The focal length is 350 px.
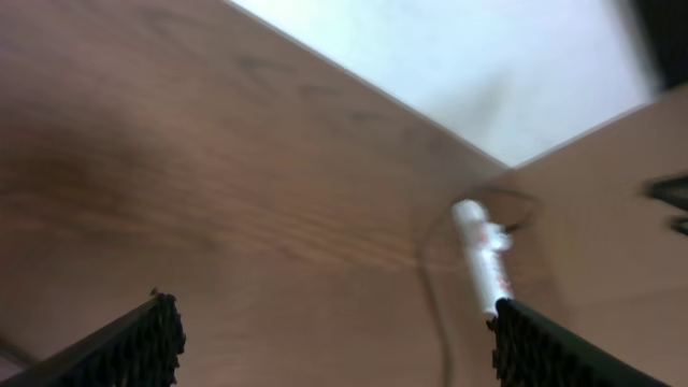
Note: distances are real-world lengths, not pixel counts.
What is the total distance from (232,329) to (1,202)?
18.3cm

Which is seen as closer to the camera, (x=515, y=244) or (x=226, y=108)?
(x=226, y=108)

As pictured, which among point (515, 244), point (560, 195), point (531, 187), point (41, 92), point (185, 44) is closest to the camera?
point (41, 92)

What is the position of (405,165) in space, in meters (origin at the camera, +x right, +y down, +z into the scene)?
(0.106, -0.052, 0.627)

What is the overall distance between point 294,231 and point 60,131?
0.22 m

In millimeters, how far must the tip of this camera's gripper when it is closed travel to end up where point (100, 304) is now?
227

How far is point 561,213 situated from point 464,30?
620 mm

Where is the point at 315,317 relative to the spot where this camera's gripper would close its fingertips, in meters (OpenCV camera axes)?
(-0.031, 0.093, 0.262)

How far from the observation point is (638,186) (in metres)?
0.82

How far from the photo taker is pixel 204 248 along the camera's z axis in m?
0.31

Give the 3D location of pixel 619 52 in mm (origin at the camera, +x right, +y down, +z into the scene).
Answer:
(541, -282, 685)

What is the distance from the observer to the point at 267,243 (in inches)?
13.98

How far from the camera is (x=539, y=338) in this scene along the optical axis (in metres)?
0.07

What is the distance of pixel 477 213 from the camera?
0.67 metres

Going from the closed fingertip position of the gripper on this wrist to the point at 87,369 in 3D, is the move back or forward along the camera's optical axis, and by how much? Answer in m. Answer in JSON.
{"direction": "back", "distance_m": 0.034}

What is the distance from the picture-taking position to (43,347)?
0.695 ft

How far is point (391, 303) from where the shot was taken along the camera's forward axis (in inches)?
17.67

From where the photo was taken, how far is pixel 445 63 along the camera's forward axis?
0.65 metres

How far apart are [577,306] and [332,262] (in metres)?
0.77

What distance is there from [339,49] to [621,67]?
60.9 cm

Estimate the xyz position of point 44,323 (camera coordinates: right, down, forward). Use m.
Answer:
(-0.190, 0.081, 0.217)

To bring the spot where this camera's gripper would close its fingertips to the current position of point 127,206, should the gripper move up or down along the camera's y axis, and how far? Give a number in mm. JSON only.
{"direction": "up", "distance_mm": 24}

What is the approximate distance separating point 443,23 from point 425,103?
199mm

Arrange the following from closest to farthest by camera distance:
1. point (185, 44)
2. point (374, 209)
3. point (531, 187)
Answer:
point (185, 44) → point (374, 209) → point (531, 187)

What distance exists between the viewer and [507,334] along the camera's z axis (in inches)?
3.48

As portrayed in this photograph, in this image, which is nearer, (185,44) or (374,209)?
(185,44)

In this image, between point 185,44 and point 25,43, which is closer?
point 25,43
